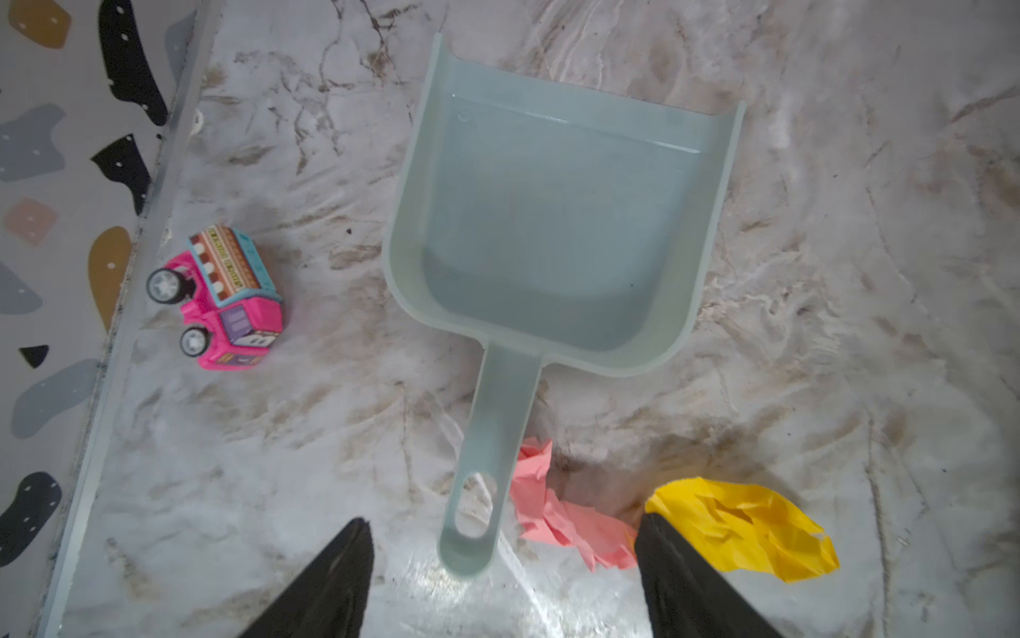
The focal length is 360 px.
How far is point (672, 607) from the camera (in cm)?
7.7
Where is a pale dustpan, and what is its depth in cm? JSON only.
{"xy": [557, 233], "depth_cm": 15.7}
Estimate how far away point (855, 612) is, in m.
0.148
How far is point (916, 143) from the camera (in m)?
0.149
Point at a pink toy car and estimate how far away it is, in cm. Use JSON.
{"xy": [220, 298], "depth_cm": 14.0}
